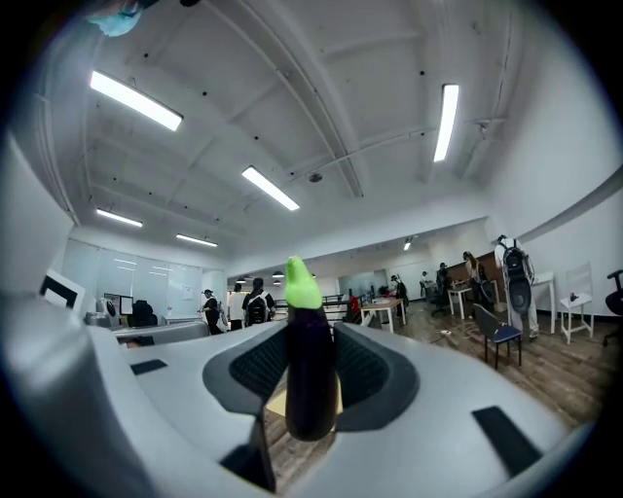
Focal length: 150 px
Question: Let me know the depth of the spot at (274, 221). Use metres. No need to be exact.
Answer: 4.7 m, roughly.

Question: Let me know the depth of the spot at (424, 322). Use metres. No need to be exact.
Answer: 3.3 m, roughly.

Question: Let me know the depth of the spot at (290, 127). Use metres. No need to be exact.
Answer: 2.0 m, roughly.

